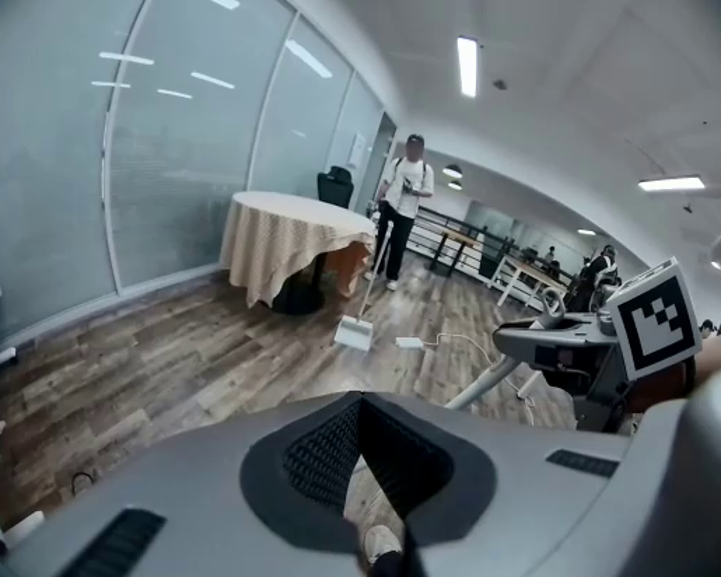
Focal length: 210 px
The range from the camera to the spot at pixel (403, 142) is 3.741 m.
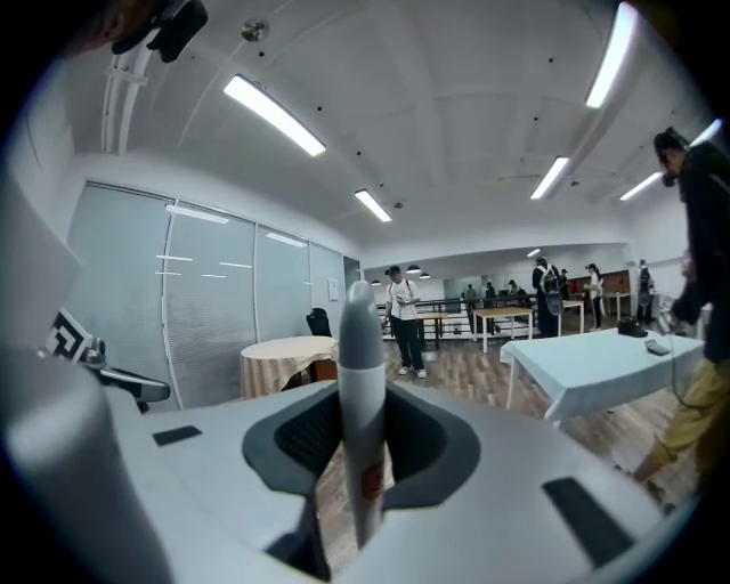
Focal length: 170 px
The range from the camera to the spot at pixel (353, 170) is 2.742 m.
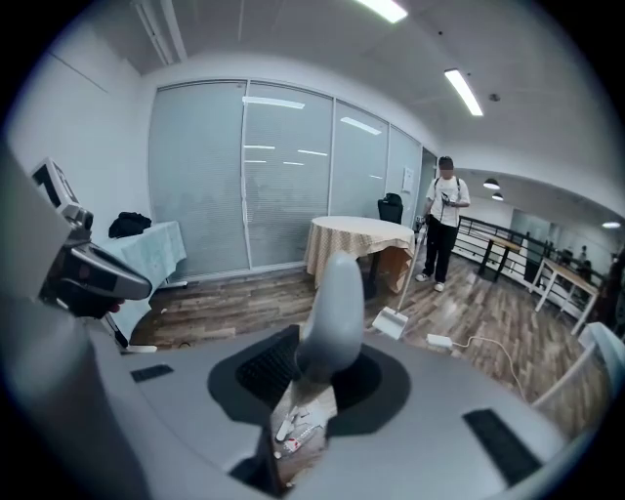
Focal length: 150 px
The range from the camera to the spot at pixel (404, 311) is 1.262 m.
